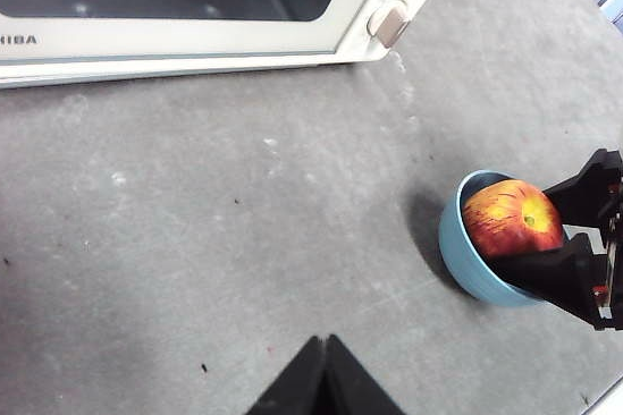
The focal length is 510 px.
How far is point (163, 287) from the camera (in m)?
0.321
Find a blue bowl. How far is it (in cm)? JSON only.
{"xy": [471, 272], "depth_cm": 39.0}
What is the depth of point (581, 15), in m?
0.892
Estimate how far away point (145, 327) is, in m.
0.304
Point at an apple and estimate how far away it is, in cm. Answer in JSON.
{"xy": [510, 218], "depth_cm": 38.9}
